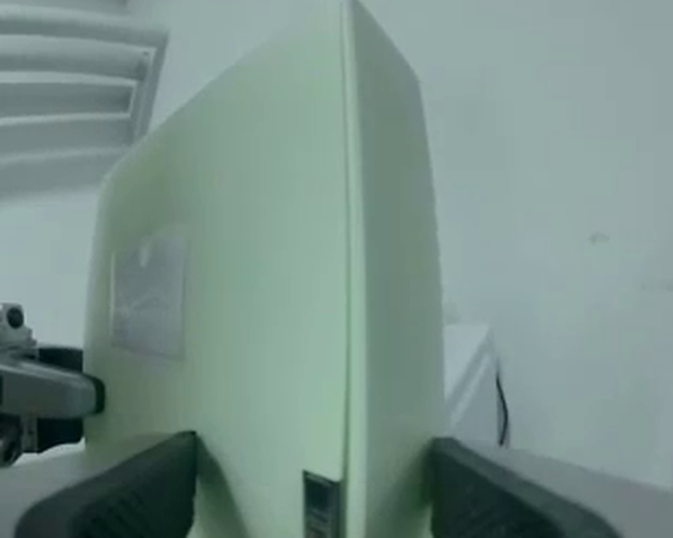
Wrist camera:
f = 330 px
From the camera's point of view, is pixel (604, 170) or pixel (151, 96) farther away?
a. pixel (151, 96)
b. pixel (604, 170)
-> a. pixel (151, 96)
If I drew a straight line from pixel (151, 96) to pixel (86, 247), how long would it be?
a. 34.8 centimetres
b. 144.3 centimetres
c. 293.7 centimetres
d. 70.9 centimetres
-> d. 70.9 centimetres
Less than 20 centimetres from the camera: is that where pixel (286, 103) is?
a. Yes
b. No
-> a. Yes
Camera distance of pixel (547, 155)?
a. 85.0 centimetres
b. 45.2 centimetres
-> b. 45.2 centimetres
